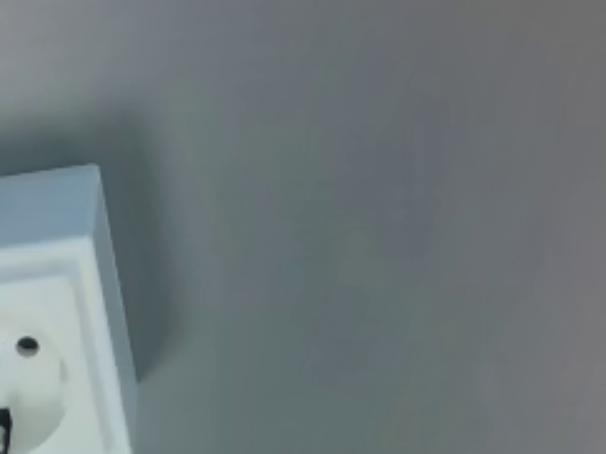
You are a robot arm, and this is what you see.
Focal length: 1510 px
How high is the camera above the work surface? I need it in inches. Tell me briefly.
The camera is 14.1 inches above the work surface.
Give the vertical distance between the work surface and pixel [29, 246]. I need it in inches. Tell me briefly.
Measured up from the work surface, pixel [29, 246] is at 1.7 inches.
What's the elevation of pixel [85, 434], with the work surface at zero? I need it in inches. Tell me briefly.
Pixel [85, 434] is 2.0 inches above the work surface.
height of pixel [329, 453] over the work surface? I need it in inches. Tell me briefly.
Relative to the work surface, the height of pixel [329, 453] is 0.0 inches.
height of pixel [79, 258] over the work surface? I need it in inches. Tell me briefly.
Measured up from the work surface, pixel [79, 258] is at 1.8 inches.
